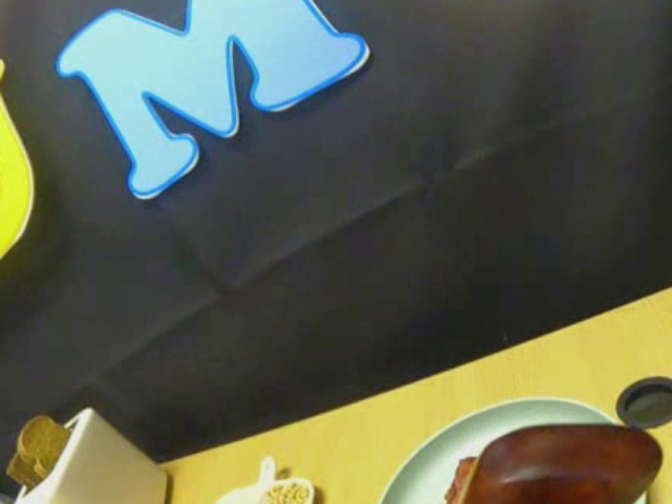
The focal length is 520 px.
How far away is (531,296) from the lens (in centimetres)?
55.7

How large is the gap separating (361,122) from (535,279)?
0.935 feet

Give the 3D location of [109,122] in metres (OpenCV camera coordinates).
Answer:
(-0.313, -0.203, 0.613)

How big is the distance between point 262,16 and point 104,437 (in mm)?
603

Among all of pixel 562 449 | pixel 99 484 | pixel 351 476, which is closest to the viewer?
pixel 562 449

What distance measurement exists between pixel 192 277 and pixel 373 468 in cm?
37.0

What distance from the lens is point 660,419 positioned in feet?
0.927

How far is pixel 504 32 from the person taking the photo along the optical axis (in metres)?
0.473

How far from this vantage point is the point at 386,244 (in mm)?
584

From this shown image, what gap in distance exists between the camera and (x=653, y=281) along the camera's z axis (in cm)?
50.6

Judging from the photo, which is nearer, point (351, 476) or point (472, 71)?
point (351, 476)

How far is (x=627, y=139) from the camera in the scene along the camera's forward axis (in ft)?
1.521

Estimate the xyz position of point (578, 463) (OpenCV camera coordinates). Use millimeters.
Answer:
(32, 33, 57)

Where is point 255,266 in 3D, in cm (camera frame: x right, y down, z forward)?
(-10.1, 1.9, 63.3)

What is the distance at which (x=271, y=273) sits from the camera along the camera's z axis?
2.070 ft

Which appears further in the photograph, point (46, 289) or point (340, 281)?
point (46, 289)

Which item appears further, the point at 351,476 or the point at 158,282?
the point at 158,282

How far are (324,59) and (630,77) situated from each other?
32.8 centimetres

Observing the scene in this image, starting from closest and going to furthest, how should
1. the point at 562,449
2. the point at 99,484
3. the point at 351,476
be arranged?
1. the point at 562,449
2. the point at 351,476
3. the point at 99,484

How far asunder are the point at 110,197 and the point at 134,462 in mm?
392

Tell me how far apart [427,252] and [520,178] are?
142 mm

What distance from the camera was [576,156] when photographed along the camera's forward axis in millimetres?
489

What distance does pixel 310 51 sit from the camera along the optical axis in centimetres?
53.8
